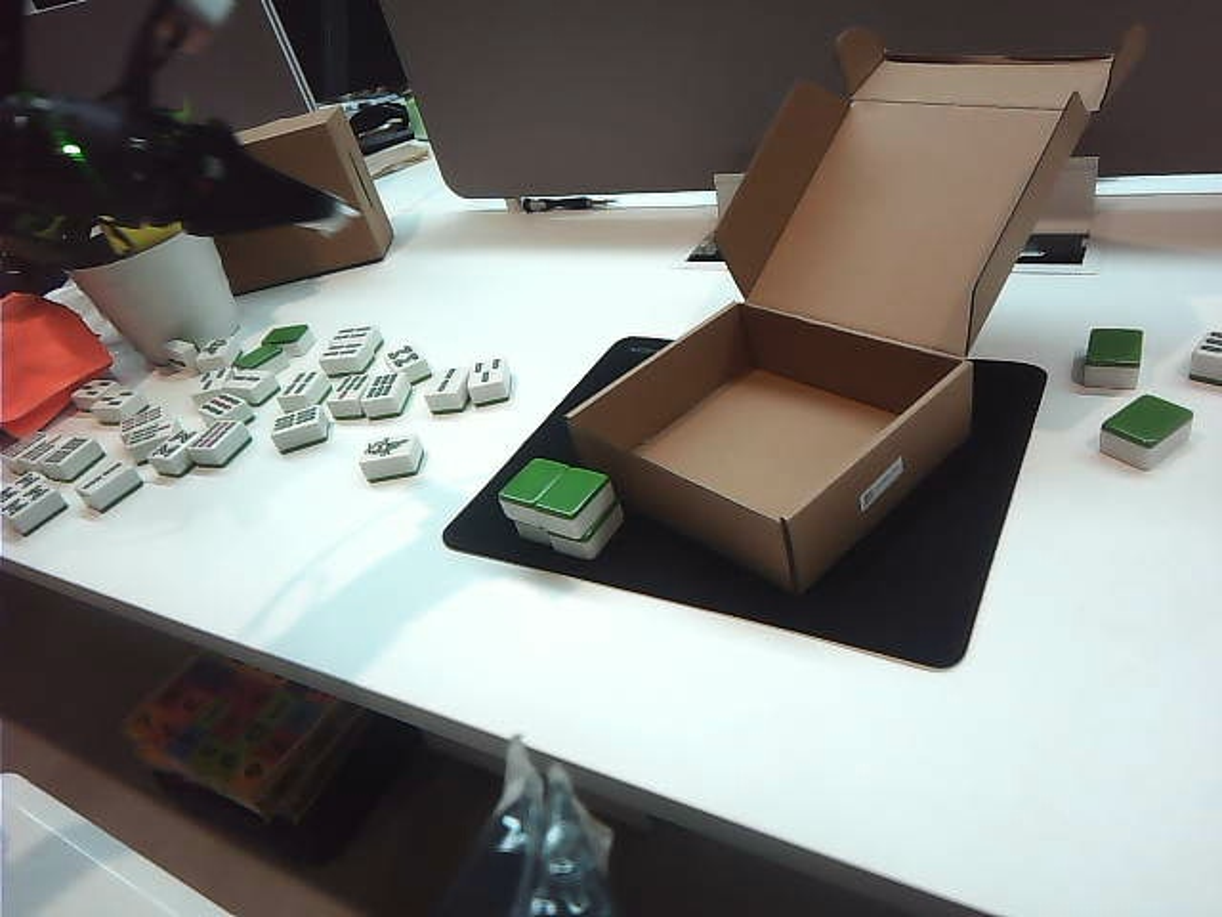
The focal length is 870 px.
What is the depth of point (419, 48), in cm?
106.0
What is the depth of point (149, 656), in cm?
171.2
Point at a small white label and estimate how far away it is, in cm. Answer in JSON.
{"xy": [892, 472], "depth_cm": 52.8}
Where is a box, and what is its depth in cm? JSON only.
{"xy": [770, 434], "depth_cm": 63.8}
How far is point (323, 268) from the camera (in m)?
1.127
